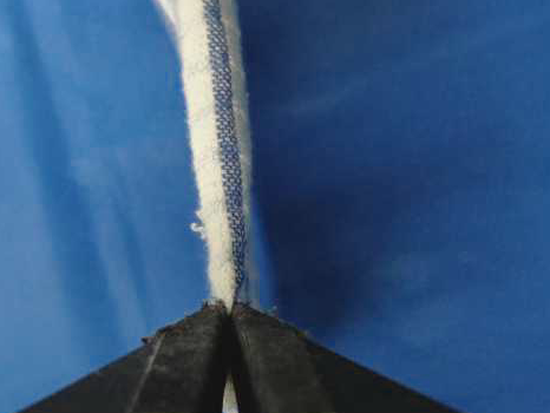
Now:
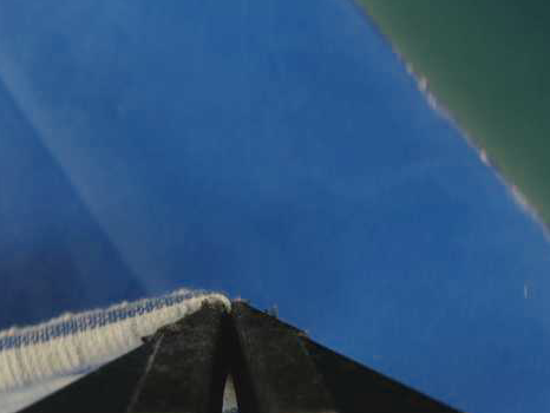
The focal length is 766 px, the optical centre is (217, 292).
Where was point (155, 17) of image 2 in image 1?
out of view
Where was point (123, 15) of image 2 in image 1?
out of view
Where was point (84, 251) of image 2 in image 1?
out of view
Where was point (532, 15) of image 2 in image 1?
out of view
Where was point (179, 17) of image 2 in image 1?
out of view
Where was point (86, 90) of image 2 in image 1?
out of view
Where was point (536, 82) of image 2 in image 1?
out of view
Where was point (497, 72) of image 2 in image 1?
out of view
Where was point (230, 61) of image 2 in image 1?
out of view
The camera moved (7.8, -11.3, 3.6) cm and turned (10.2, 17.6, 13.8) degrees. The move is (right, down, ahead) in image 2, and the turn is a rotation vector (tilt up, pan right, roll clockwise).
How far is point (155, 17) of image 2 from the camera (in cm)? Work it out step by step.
Same point in image 1: out of view, so can't triangulate
Depth ≈ 39.4 cm
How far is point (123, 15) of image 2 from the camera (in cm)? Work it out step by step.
Same point in image 1: out of view, so can't triangulate
Depth ≈ 39.4 cm
